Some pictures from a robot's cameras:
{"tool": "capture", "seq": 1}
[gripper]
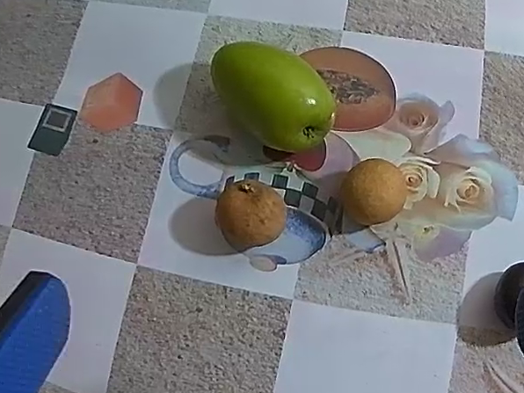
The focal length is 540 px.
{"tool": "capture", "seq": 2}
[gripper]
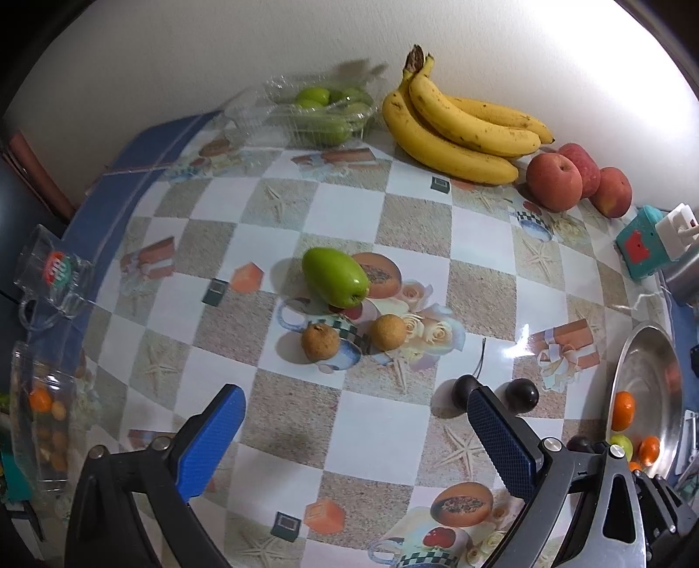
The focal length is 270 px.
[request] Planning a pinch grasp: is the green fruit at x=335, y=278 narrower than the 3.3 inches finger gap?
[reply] yes
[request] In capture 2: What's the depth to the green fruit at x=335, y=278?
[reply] 7.2 inches
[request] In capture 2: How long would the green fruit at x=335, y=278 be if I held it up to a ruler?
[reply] 2.2 inches
